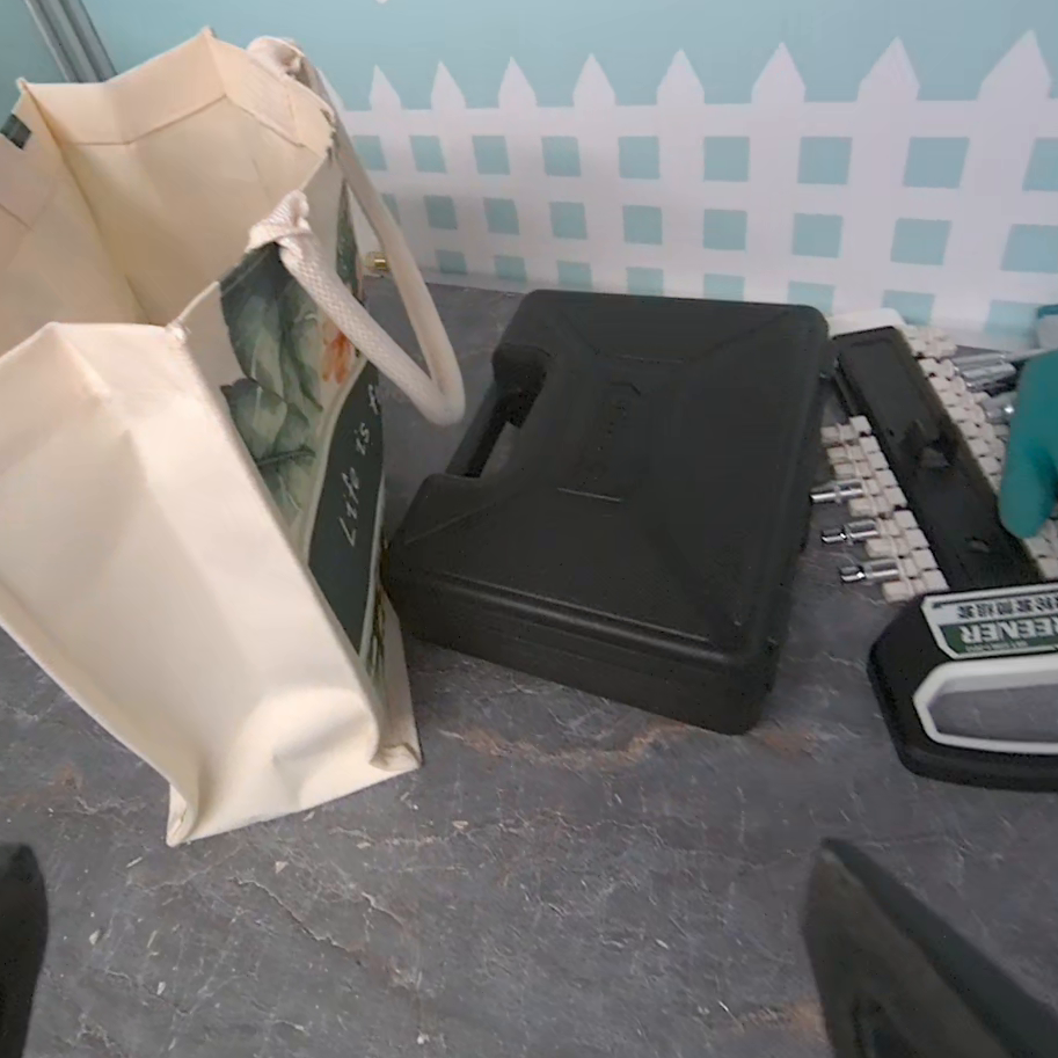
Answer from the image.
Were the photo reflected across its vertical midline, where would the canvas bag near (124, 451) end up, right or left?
right
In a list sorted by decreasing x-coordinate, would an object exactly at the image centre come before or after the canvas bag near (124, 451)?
before
